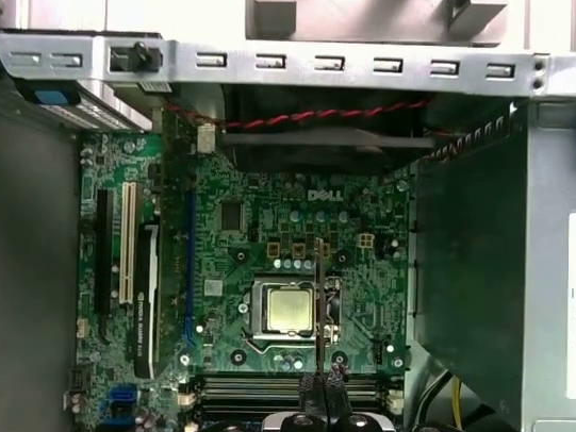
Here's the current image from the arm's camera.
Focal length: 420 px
Q: Where along the depth axis is the fan @ [318, 140], counting from the camera? Measure in centimetres.
A: Approximately 17.3 cm.
Q: Depth-wise, how much farther is the power-supply box @ [478, 285] than the spot at pixel [393, 101]? Measure in centimetres.
A: Approximately 4.6 cm.
Q: Which of the spot at pixel [392, 343] and the spot at pixel [220, 48] is at the greater distance from the camera?
A: The spot at pixel [392, 343].
Q: the processor socket @ [289, 308] further from lens than the spot at pixel [85, 47]
Yes or no?
A: Yes.
Q: Which is nearer to the camera, would you say: the spot at pixel [130, 324] or the spot at pixel [541, 328]?
A: The spot at pixel [541, 328].
Q: Give me the depth of the spot at pixel [203, 12]. Measure in centimetres.
A: Approximately 33.1 cm.
